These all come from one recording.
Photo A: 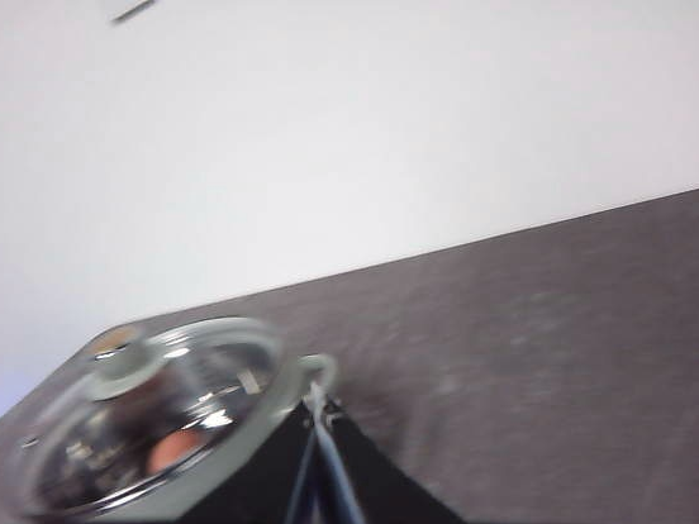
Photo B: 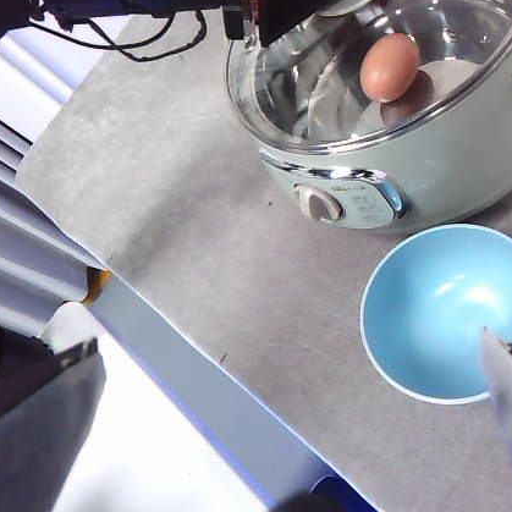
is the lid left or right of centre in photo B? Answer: right
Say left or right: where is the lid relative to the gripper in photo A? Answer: left
